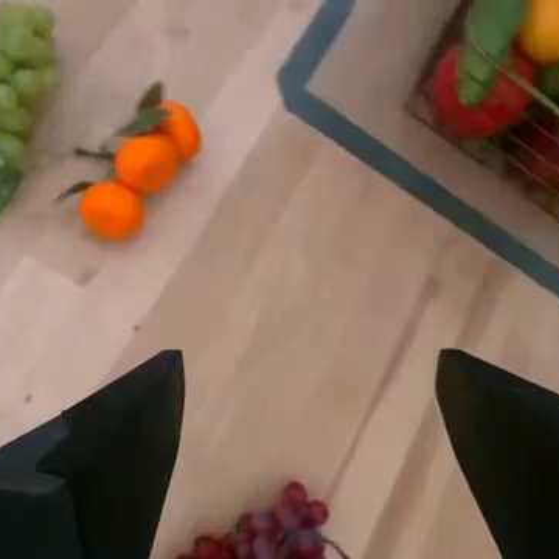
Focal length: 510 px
To get farther from the cucumber seen at (493, 31), which way should the gripper slide sideways in the camera's view, left or right? -> Left
With columns numbered from the right edge, is the column shift that would bring the cucumber seen at (493, 31) to the centre negative or positive? -> Positive
